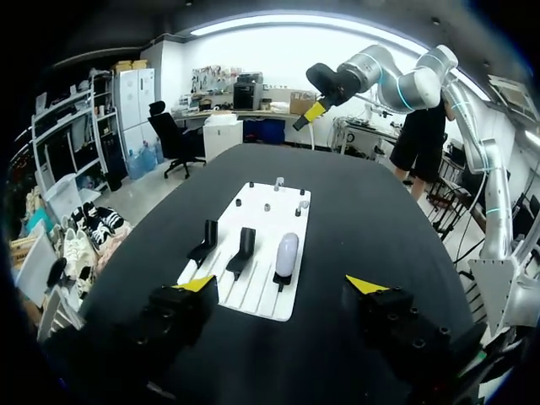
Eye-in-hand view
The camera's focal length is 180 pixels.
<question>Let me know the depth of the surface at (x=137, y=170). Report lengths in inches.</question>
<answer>80 in</answer>
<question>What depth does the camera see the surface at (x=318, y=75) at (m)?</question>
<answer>0.29 m</answer>
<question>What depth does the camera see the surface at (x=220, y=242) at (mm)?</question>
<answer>271 mm</answer>
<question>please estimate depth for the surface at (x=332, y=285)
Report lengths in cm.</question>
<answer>23 cm</answer>
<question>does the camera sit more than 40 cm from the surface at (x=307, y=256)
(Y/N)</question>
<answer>N</answer>
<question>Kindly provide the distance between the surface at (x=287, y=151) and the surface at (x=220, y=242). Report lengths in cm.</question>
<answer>52 cm</answer>
